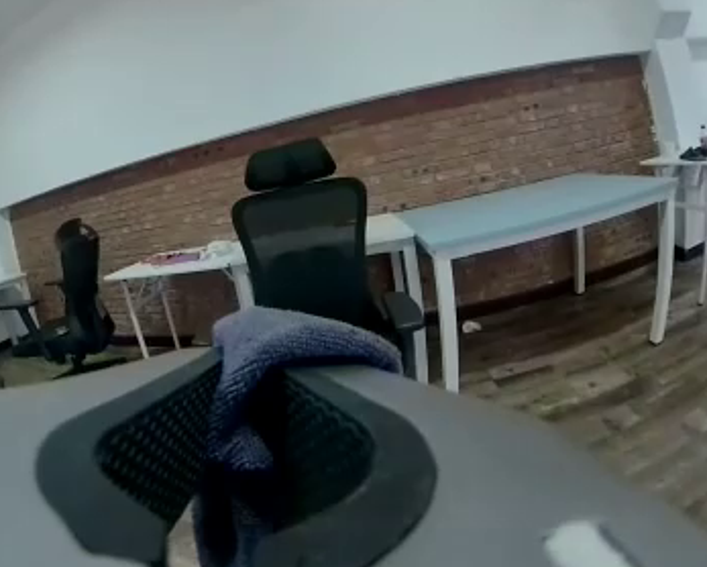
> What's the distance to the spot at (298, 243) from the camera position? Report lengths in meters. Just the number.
1.12
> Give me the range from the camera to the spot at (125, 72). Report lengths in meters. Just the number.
1.30
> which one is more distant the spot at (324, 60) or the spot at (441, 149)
spot at (441, 149)
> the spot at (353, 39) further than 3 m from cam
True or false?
false
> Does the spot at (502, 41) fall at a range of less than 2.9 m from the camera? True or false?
true
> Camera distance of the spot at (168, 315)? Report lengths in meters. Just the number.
1.91
